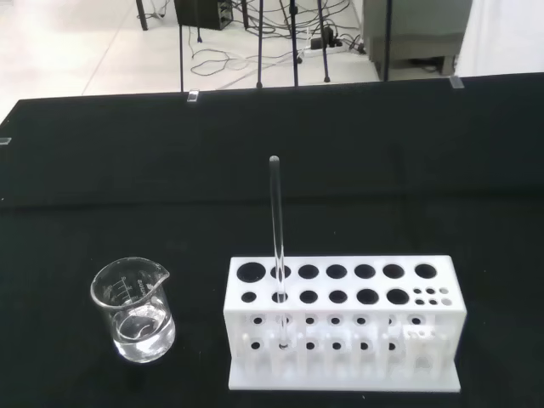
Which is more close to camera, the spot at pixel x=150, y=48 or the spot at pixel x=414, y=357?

the spot at pixel x=414, y=357

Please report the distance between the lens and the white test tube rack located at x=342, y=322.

502 mm

